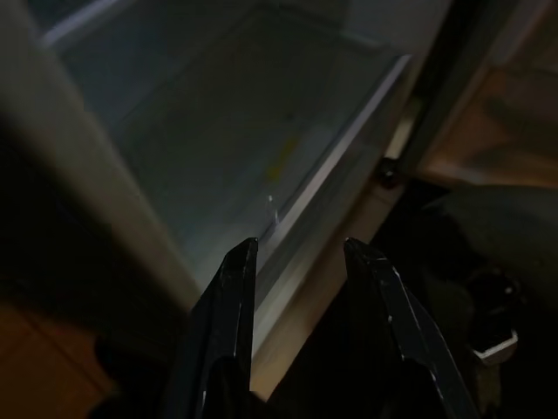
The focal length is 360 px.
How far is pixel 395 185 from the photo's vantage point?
2.386ft

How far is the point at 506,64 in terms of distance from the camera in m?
0.469

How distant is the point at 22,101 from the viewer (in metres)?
0.080

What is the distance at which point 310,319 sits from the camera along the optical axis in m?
0.638

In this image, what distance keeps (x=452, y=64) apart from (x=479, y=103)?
0.104 metres

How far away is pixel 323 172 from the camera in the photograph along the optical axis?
0.382 meters

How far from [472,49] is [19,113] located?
50.0 cm

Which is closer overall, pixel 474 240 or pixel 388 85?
pixel 474 240

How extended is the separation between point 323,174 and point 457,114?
0.992 feet

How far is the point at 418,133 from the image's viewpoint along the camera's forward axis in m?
0.566

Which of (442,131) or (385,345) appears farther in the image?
(442,131)

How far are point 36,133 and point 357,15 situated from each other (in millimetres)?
504

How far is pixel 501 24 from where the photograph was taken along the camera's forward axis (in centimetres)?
40.8

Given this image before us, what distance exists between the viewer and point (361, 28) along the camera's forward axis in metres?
0.500

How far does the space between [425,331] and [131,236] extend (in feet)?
0.306

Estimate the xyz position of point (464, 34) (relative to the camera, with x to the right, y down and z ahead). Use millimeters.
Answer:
(229, -217, 441)

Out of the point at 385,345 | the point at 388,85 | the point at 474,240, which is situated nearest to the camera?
the point at 385,345

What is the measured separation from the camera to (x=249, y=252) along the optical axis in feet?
0.346

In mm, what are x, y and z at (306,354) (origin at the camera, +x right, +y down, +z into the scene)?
(44, 257, 617)

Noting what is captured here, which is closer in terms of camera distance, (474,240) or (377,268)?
(377,268)

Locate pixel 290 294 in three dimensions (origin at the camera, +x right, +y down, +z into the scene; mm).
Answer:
(15, 141, 578)

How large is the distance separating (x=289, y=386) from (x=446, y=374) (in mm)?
598

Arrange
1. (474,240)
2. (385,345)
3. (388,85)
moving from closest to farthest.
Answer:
(385,345), (474,240), (388,85)
